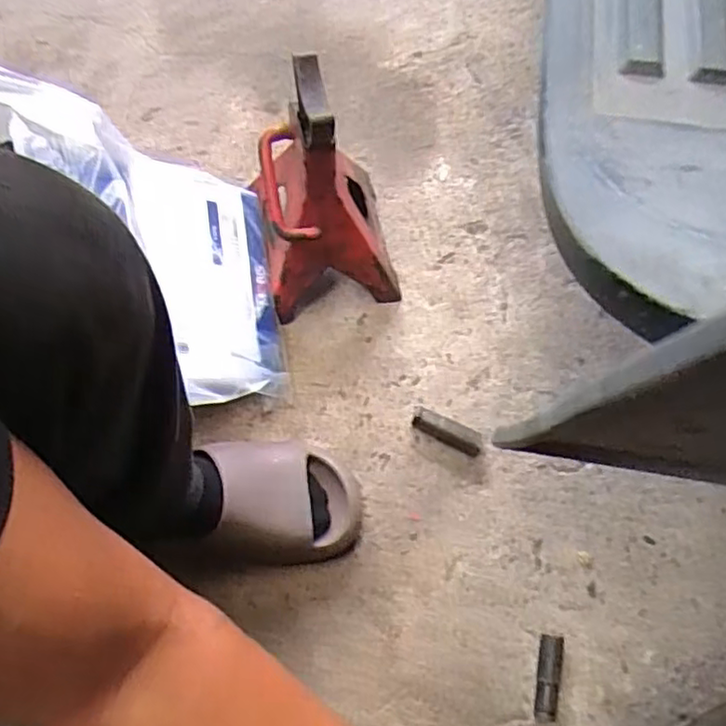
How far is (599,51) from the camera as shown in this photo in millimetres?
336

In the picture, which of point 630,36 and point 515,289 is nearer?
point 630,36

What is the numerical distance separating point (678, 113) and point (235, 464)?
498 millimetres

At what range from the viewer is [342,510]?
0.669m

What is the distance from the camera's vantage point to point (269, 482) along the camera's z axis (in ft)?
2.190

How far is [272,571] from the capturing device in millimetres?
678

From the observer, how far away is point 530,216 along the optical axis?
835 mm

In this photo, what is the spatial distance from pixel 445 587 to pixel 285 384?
0.879 ft

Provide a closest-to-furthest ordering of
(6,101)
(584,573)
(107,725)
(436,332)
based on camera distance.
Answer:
(107,725) → (6,101) → (584,573) → (436,332)

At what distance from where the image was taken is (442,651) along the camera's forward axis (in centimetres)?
65.5

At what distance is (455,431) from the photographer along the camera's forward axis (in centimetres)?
72.0

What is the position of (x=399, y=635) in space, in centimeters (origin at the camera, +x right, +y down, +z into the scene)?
(3.7, 27.3, 65.8)

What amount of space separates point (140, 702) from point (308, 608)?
37.5 centimetres

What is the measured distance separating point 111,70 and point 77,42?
0.066 meters

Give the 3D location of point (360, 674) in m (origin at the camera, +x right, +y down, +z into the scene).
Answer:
(-0.002, 0.310, 0.652)

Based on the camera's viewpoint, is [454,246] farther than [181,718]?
Yes

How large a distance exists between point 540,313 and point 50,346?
0.630 metres

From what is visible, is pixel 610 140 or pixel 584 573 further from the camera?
pixel 584 573

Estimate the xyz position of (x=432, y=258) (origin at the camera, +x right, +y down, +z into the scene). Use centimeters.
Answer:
(8.6, -12.9, 81.1)

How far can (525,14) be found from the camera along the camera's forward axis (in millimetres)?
975

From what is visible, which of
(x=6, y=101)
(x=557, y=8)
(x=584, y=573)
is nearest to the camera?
(x=557, y=8)

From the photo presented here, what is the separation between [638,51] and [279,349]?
484 mm

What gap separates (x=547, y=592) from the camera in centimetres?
67.4
